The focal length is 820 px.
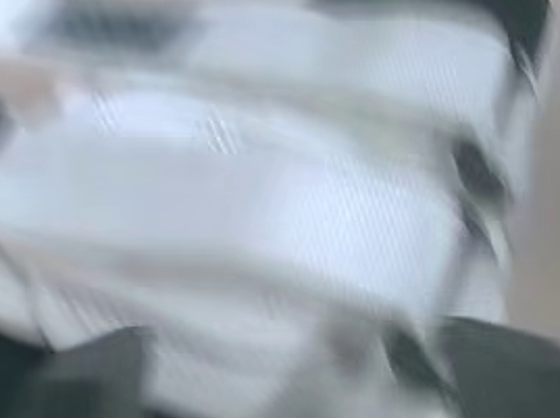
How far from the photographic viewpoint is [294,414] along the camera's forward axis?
0.12m

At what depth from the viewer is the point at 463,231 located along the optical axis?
13.7 cm

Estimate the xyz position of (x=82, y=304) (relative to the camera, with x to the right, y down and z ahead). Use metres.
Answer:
(-0.032, 0.015, 0.129)

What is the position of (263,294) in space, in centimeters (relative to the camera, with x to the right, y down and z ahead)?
(-0.3, 1.3, 12.4)

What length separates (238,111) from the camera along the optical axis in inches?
5.80

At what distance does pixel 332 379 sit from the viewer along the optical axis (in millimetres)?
121

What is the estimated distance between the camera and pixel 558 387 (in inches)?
3.08

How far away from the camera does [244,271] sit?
4.92 inches

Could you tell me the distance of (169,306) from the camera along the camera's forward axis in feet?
0.41

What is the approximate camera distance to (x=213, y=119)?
14.5cm

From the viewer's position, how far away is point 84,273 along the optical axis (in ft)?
0.43
